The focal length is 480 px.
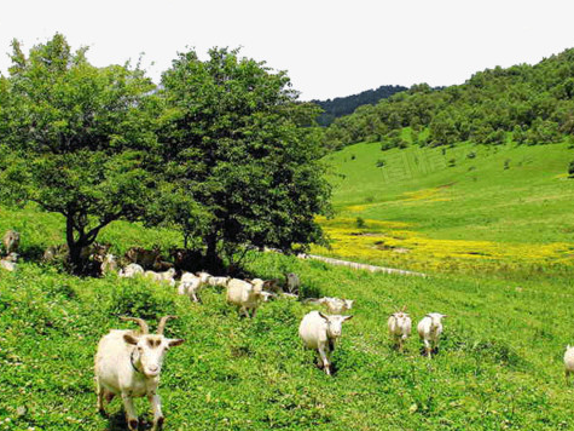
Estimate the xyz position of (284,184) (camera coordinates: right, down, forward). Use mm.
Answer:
(-59, -1568, 24409)

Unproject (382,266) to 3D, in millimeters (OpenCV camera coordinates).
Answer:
(10475, 5596, 50881)

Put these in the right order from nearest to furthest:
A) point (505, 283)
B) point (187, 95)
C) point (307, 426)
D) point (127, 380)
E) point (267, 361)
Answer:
1. point (127, 380)
2. point (307, 426)
3. point (267, 361)
4. point (187, 95)
5. point (505, 283)

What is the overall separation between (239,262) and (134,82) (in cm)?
1108

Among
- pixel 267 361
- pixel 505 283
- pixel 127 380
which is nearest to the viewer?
pixel 127 380

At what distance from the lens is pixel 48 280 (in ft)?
55.0

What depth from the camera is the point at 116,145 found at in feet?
73.6

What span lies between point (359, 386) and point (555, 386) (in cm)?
757

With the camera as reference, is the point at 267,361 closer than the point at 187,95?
Yes

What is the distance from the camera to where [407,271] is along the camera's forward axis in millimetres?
48294

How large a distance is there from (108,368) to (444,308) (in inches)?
918

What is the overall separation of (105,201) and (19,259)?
4.85 metres

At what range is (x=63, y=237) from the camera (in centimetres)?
2885

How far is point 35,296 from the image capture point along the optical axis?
14.5 m

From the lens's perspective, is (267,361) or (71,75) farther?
(71,75)

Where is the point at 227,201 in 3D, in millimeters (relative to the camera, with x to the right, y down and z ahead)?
(-2809, -669, 23494)

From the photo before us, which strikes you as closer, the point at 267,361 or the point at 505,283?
the point at 267,361

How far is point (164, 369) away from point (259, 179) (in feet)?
40.5

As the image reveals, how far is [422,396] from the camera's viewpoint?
470 inches

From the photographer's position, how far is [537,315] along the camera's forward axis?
28.7 meters

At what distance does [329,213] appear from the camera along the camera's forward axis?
2526 centimetres

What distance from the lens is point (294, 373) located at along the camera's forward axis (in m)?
13.1

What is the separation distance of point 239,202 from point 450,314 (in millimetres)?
13502
